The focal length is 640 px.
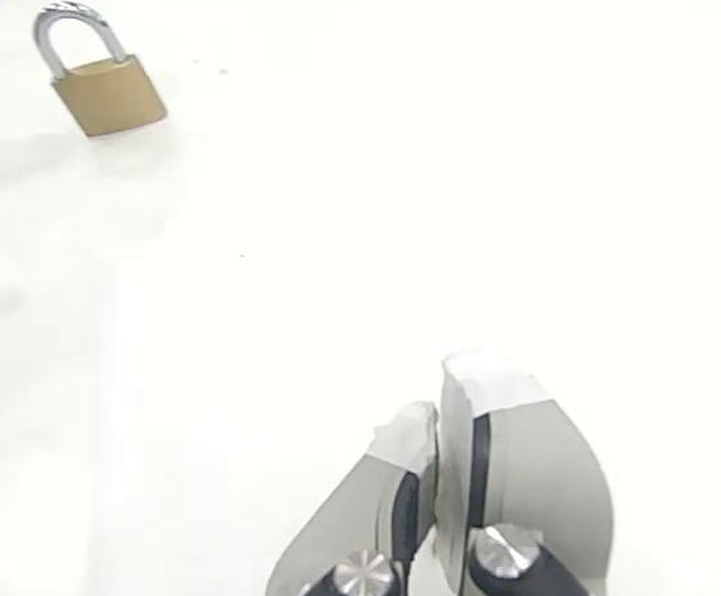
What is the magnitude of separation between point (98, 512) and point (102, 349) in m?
0.07

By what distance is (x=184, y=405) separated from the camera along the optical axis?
226mm

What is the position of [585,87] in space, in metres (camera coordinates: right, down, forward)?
(0.105, -0.096, 0.297)

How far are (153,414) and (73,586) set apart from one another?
6.2 cm

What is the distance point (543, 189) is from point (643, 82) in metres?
0.08

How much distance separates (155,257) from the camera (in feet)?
0.92

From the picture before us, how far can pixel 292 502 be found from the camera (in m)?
0.19

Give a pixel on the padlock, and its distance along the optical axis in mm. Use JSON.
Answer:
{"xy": [102, 79], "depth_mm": 332}

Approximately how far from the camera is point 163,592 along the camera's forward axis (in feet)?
0.60

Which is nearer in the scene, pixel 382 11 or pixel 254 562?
pixel 254 562

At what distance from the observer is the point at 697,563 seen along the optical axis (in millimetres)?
157

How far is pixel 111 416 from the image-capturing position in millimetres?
230

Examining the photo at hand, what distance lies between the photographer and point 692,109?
0.899 ft

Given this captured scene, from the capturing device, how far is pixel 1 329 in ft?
0.89

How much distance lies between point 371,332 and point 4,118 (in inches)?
10.99

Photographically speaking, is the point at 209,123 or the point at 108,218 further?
the point at 209,123

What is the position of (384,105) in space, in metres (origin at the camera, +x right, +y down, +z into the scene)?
(0.015, -0.092, 0.317)

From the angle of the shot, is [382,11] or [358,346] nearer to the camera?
[358,346]
